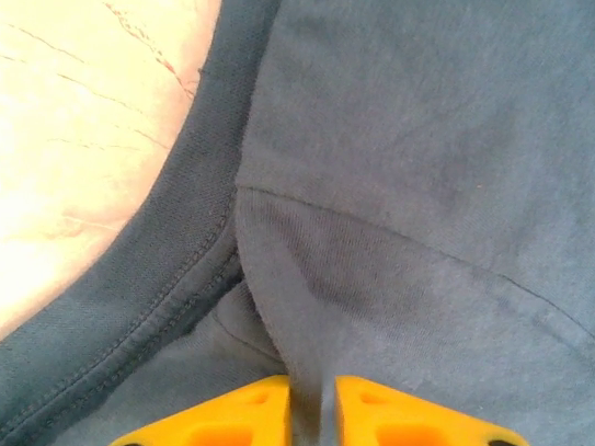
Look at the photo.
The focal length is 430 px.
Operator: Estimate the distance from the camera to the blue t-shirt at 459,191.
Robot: Looks like 111mm.
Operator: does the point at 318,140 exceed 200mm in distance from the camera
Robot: No.
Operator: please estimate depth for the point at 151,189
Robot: Somewhere near 103mm.
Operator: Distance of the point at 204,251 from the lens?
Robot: The depth is 106mm.
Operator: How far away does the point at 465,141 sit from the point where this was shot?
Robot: It's 110mm away.
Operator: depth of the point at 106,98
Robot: 98mm from the camera.
